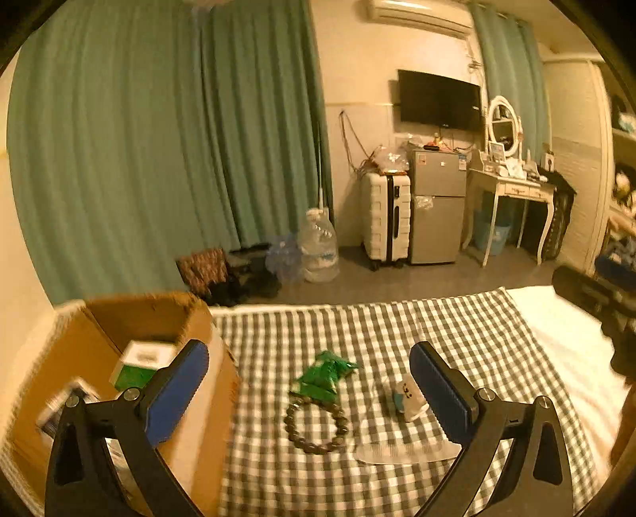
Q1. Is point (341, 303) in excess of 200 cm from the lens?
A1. Nope.

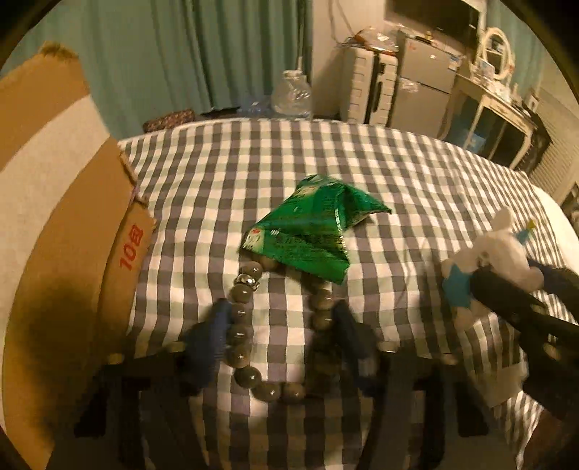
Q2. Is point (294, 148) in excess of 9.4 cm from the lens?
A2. Yep.

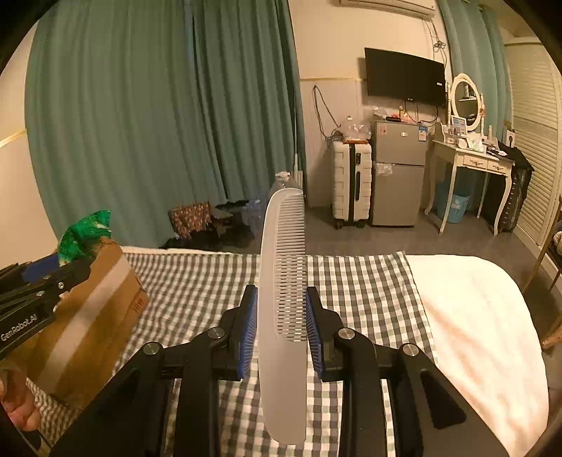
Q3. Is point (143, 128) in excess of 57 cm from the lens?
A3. Yep.

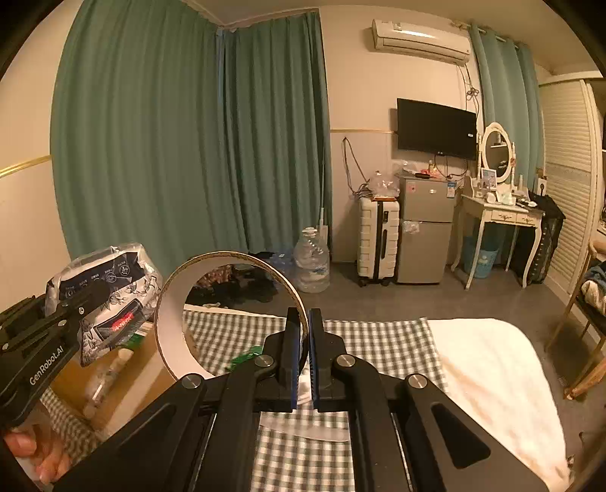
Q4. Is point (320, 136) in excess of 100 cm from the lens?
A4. Yep.

